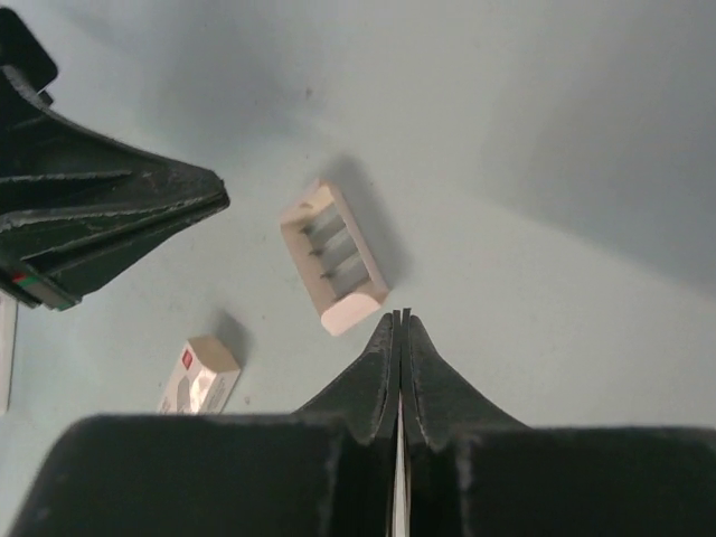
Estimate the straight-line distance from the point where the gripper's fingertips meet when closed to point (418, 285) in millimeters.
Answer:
57

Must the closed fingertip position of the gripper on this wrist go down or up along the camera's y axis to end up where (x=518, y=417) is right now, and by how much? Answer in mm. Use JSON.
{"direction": "down", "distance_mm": 40}

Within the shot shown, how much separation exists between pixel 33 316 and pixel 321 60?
12.92 inches

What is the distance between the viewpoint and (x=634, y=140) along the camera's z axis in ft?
0.508

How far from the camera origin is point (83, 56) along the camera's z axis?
364mm

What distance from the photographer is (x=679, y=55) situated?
0.147 m

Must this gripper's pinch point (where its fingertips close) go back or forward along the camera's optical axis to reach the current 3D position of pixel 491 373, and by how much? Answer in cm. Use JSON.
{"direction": "forward", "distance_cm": 3.6}

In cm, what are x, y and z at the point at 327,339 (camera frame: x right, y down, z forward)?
(-1.4, 3.4, 23.3)

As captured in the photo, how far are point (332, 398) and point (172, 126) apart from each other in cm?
26.7

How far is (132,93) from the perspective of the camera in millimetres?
328

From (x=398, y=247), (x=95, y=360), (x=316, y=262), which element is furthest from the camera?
(x=95, y=360)

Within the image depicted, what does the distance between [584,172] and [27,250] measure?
0.211 m

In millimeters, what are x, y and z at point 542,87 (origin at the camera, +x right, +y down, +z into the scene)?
(69, -67, 173)

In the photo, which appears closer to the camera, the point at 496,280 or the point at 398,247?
the point at 496,280

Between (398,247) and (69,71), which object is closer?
(398,247)

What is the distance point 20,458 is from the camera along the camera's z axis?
0.424 metres

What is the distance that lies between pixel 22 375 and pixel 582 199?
0.449 metres

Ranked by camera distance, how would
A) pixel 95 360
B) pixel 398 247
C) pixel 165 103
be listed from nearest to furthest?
1. pixel 398 247
2. pixel 165 103
3. pixel 95 360

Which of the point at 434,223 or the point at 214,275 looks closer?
the point at 434,223

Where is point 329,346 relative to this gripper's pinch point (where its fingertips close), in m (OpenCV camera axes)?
(-0.026, 0.020, 0.084)

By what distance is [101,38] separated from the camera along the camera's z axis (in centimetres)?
35.0

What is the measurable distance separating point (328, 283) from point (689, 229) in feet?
0.490

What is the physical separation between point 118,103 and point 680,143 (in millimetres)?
334

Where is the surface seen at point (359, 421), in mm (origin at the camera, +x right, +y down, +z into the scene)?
(0, 23, 72)

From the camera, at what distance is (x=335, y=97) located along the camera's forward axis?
230mm

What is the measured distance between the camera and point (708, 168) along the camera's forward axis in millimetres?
142

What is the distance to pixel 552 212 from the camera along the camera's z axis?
17.1 cm
